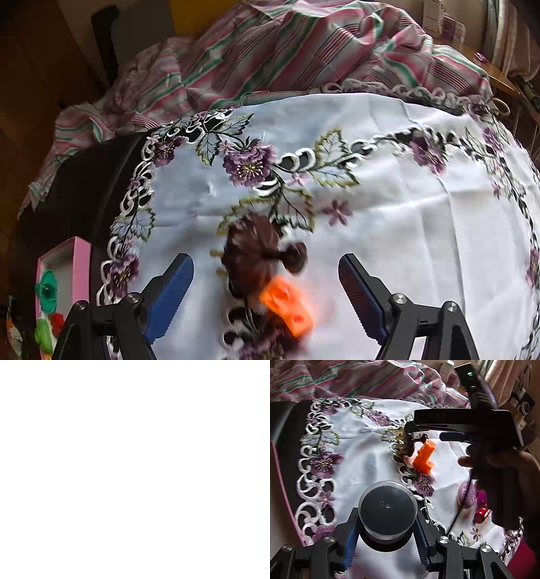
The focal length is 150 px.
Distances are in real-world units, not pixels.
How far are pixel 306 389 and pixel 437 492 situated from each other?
1.849 ft

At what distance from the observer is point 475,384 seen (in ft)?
0.469

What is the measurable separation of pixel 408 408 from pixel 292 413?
348mm

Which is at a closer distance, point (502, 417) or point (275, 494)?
point (502, 417)

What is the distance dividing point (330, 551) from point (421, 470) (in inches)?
9.97

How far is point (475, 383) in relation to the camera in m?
0.144

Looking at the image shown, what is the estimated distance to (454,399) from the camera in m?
0.601

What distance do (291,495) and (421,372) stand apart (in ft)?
2.325

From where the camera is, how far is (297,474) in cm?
18.1

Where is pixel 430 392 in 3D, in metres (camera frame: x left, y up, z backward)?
(-0.117, 0.323, -0.551)

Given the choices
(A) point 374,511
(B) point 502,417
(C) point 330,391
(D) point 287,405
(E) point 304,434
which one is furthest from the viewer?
(C) point 330,391

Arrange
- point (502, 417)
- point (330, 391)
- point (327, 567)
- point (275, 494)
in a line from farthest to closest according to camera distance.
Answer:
1. point (330, 391)
2. point (275, 494)
3. point (502, 417)
4. point (327, 567)

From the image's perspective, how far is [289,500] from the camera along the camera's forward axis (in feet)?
0.499

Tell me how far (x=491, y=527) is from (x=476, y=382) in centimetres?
28.9

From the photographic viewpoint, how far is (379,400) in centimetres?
42.5

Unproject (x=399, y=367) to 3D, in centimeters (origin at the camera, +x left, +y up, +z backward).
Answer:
(0.8, 41.7, -49.2)

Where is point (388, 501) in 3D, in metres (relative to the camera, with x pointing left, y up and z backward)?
(0.011, -0.022, -0.101)

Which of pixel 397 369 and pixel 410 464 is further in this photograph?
pixel 397 369

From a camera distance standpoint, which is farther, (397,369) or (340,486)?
(397,369)

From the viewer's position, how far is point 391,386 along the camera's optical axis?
0.519 meters

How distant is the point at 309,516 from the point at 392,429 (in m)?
0.256

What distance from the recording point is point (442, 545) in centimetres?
7.1

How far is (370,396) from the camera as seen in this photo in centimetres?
52.3
